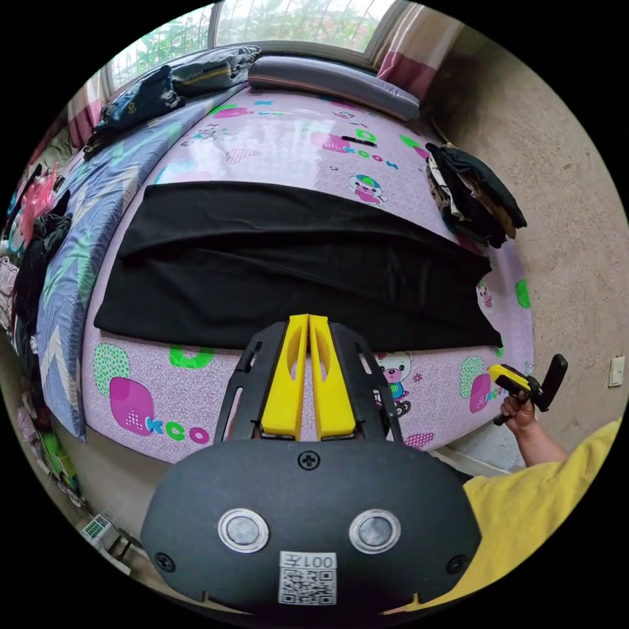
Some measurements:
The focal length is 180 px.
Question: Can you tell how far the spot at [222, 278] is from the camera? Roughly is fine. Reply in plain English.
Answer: The camera is 33 centimetres from the spot at [222, 278].

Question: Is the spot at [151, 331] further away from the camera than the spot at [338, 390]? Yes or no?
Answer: yes

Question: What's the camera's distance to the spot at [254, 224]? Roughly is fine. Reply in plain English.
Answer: It's about 37 centimetres away.

